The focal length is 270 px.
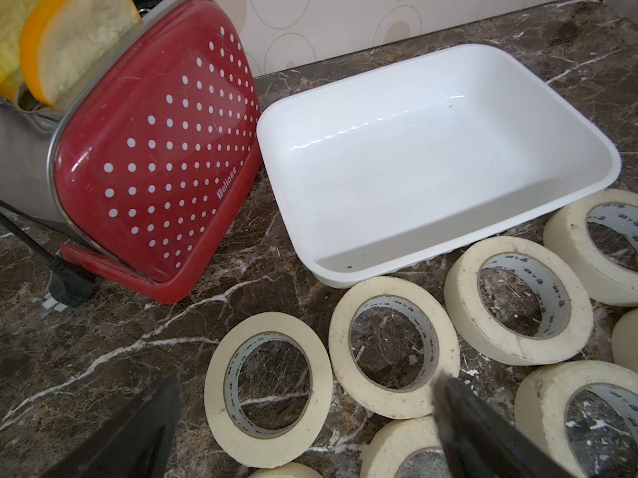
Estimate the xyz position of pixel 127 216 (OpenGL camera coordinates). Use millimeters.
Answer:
(-152, 17, -204)

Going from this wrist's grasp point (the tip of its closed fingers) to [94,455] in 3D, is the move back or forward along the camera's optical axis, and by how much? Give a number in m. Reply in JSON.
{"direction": "back", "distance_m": 0.036}

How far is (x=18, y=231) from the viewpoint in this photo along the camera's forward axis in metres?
0.24

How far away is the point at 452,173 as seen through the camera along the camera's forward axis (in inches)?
14.62

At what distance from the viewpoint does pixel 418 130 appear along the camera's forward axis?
0.41m

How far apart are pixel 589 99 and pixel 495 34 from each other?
197 millimetres

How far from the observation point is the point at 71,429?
0.833 feet

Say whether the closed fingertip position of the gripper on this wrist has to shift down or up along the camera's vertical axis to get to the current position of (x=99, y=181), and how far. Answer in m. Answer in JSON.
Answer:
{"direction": "up", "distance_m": 0.088}

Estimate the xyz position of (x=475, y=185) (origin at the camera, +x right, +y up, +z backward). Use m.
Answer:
(0.203, 0.066, -0.363)

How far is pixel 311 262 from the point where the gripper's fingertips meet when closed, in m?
0.15

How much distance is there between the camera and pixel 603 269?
27.4 centimetres

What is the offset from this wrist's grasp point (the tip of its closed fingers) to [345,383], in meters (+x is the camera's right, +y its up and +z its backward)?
(0.027, -0.068, -0.140)

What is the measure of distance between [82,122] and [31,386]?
288 millimetres

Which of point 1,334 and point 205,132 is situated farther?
point 1,334

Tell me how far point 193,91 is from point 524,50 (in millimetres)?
570

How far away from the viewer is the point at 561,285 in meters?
0.27

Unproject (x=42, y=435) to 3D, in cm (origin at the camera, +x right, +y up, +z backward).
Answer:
(-27.6, -18.3, -25.2)

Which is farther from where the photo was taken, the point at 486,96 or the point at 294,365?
the point at 486,96

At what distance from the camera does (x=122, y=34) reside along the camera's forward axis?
195 mm

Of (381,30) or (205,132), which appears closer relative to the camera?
(205,132)

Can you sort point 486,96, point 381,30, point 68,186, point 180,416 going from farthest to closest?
point 381,30 > point 486,96 > point 180,416 > point 68,186

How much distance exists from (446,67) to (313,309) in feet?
1.19

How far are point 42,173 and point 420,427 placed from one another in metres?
0.32

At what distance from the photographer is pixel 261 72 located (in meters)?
0.52

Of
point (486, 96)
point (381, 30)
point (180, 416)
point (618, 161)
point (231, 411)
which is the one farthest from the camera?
point (381, 30)

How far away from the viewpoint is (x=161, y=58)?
200 mm

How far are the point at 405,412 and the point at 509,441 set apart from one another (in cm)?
18.4
